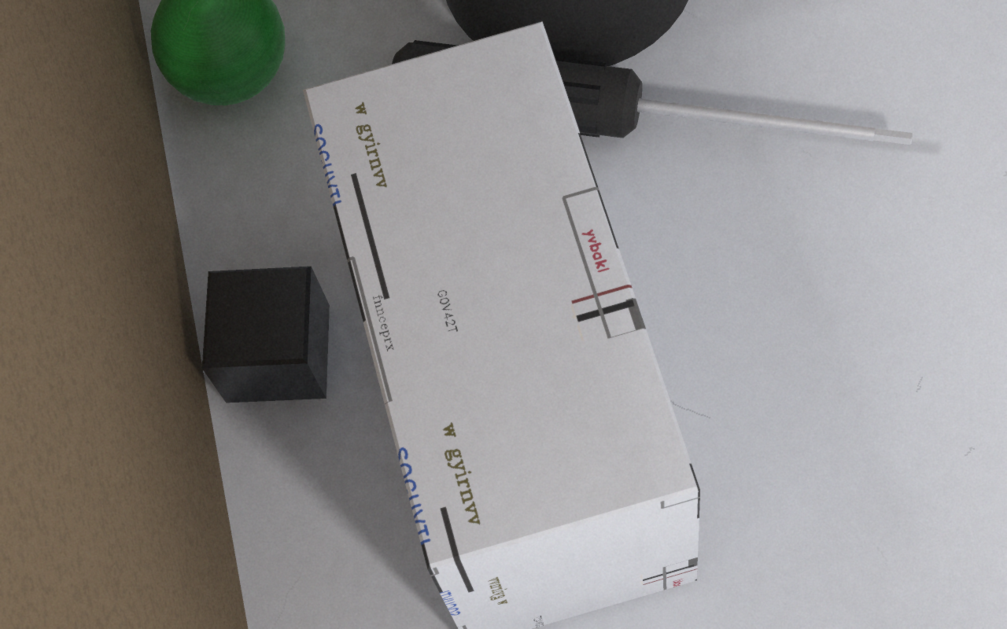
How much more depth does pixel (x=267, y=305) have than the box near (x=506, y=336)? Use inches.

around 2.5 in

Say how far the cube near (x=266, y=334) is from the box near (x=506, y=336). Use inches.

around 3.4 in

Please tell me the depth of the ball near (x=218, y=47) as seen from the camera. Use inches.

around 18.2 in

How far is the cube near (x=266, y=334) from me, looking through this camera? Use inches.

around 17.0 in

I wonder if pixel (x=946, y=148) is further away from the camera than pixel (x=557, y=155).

yes

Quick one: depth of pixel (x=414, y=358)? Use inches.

around 14.7 in

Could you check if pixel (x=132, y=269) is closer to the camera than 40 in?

yes

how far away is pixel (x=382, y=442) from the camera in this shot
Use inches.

around 17.6 in

